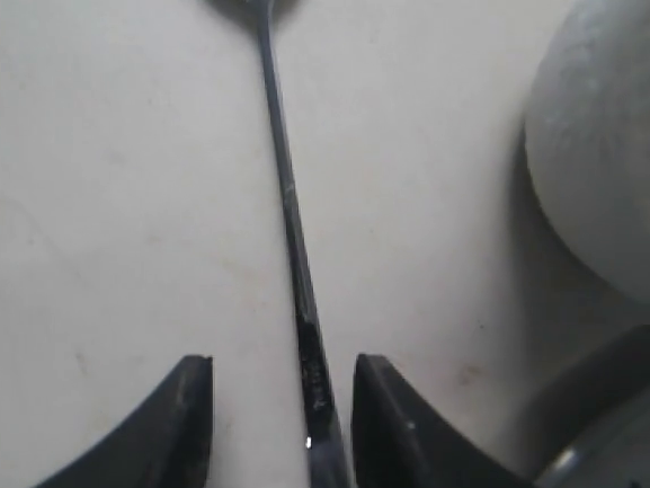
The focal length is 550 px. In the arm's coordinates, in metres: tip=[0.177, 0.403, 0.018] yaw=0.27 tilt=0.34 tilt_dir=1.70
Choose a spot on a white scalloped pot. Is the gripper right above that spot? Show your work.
White scalloped pot: pixel (588, 109)
Where the gripper would land: (279, 368)
Gap right in the picture: about 0.057 m
Gap up in the picture: about 0.059 m
Picture right, in the arm's axes = (cos(yaw), sin(yaw)) = (cos(0.27), sin(0.27)) = (0.964, 0.267)
Picture up, in the arm's axes = (-sin(yaw), cos(yaw)) = (-0.267, 0.964)
Move = gap right * picture right + gap up * picture up = 0.057 * (0.964, 0.267) + 0.059 * (-0.267, 0.964) = (0.039, 0.072) m
Goal = tip + move = (0.177, 0.403) + (0.039, 0.072) = (0.216, 0.475) m
Length of the move = sqrt(0.039^2 + 0.072^2) = 0.082 m
Lined up (within 0.02 m)? 0.082 >= 0.02, so no
